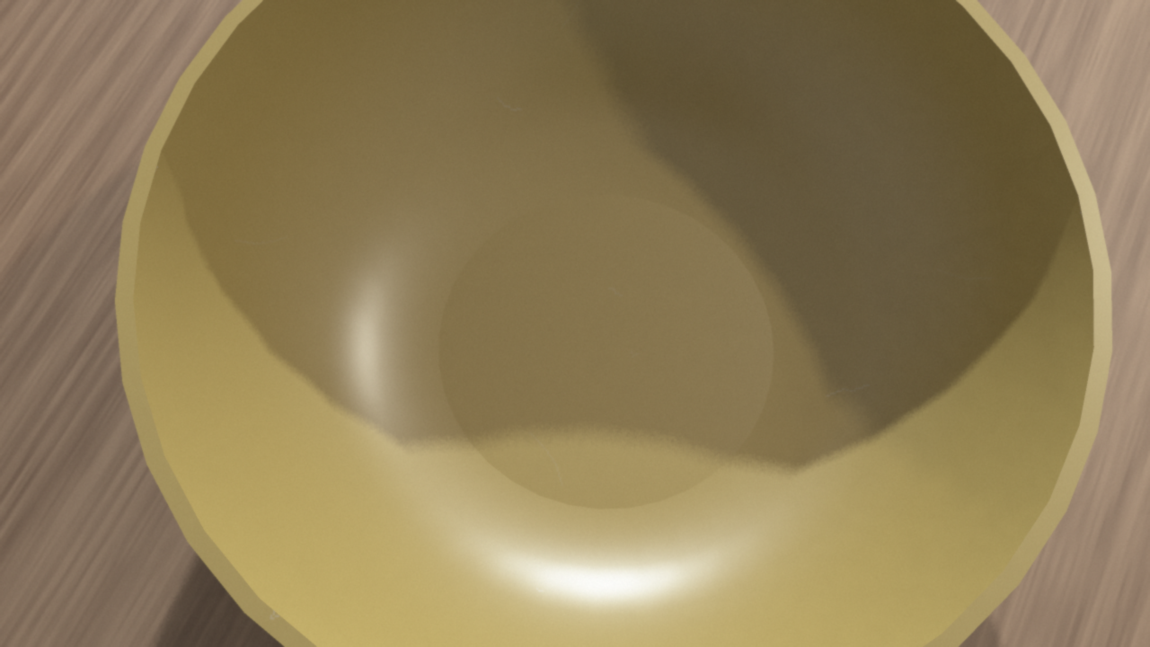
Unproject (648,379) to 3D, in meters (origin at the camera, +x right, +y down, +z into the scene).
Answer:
(0.015, 0.011, 0.262)

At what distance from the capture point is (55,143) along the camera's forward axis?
0.285 meters

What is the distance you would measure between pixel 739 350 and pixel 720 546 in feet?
0.136

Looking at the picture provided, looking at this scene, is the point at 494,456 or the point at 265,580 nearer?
the point at 265,580

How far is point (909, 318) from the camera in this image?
0.255 m

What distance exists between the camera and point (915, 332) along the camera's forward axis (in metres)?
0.253

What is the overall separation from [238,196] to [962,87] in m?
0.138

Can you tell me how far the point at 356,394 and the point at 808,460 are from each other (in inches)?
3.51

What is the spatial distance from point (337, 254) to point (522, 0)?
0.212 feet

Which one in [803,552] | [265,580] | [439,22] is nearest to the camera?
[265,580]

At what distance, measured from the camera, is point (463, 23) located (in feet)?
0.875

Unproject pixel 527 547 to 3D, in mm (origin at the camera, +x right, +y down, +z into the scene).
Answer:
(-9, 43, 248)

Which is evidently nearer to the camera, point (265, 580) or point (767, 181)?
point (265, 580)

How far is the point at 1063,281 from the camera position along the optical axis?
227 millimetres

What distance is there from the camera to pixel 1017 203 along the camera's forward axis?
0.784ft

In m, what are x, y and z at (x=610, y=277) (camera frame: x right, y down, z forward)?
(0.007, -0.010, 0.270)

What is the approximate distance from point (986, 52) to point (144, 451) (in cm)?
16.3

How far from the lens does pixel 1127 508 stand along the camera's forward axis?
0.845 feet

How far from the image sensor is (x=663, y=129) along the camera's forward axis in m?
0.278

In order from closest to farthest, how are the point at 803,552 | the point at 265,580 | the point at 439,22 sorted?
the point at 265,580
the point at 803,552
the point at 439,22

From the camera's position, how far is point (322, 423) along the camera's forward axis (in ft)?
0.809

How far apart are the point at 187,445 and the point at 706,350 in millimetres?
104

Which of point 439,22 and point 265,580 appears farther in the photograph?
point 439,22
